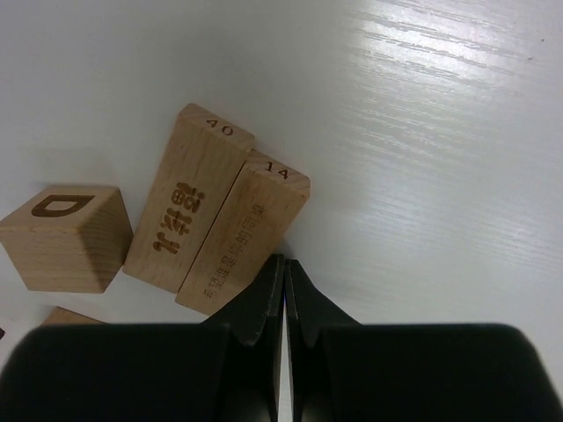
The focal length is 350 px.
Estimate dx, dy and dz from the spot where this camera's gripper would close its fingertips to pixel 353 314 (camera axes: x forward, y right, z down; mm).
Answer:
(16, 34, 26)

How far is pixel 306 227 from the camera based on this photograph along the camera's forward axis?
0.139 metres

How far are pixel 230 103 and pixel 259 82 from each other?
0.47 inches

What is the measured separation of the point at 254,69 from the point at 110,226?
7.8 cm

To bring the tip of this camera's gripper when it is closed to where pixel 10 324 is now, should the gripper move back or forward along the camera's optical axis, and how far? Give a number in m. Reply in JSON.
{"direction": "forward", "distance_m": 0.034}

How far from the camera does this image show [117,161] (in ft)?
0.420

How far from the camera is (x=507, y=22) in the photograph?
98 millimetres

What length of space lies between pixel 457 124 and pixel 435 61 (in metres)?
0.022

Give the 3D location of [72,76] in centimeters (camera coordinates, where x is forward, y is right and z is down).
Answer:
(11.2, -7.1, -4.6)

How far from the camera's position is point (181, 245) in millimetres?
130

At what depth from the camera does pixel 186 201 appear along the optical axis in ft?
0.393

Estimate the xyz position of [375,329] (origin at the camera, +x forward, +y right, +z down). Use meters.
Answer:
(0.034, 0.009, 0.011)

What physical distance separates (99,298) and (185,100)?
112mm

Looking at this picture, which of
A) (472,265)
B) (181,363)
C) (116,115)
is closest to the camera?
(181,363)

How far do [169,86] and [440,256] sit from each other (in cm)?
12.2

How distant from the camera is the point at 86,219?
0.115 m

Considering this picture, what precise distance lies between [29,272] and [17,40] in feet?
0.253

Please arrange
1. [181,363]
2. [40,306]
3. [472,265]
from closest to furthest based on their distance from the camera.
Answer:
1. [181,363]
2. [472,265]
3. [40,306]

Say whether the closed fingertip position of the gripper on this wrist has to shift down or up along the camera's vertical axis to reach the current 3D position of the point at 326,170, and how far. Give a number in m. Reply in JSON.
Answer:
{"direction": "up", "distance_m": 0.038}

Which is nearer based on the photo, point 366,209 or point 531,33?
point 531,33

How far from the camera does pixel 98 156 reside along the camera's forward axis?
0.127 meters

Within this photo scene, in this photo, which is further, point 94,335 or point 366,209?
point 366,209

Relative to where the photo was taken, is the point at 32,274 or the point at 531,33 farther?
the point at 32,274

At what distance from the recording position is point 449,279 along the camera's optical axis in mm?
150

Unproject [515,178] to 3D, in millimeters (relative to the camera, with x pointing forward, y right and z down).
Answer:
(123, 82, -13)

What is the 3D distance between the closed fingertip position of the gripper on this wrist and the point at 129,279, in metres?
0.072

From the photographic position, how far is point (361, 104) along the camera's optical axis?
0.112m
